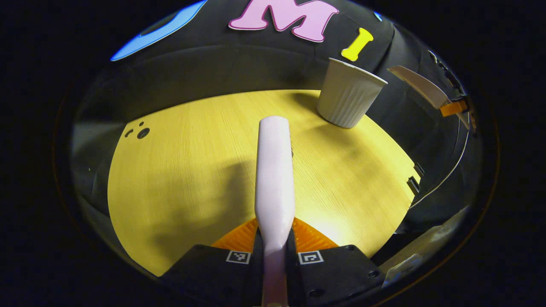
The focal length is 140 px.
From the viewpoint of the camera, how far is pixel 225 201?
196mm

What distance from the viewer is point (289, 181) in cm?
12.0

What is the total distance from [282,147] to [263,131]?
0.030m

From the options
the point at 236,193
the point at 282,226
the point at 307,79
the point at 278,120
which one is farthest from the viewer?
the point at 307,79

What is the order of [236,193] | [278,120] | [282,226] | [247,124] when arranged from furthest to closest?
[247,124] → [236,193] → [278,120] → [282,226]

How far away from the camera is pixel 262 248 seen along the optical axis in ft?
0.286

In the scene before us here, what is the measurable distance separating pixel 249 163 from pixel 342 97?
30.1cm

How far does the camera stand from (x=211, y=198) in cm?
19.5

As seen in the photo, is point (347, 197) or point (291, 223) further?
point (347, 197)

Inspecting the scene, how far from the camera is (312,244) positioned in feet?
0.272

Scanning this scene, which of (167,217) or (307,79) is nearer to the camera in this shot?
(167,217)

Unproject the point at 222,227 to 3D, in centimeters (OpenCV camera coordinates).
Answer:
(-7.5, 12.1, 16.9)

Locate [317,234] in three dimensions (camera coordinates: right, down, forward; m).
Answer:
(0.039, 0.078, 0.097)

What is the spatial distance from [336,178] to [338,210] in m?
0.076

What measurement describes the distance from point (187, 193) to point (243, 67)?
398 millimetres

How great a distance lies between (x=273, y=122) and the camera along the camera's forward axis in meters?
0.149

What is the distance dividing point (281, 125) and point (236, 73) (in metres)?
0.329

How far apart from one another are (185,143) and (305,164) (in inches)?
10.56

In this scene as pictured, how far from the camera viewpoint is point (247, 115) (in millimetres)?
344

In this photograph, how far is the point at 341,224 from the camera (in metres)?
0.191

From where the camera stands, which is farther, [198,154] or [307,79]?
[307,79]

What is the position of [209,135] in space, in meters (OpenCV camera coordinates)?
(-0.144, -0.054, 0.284)

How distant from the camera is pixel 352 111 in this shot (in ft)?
1.016
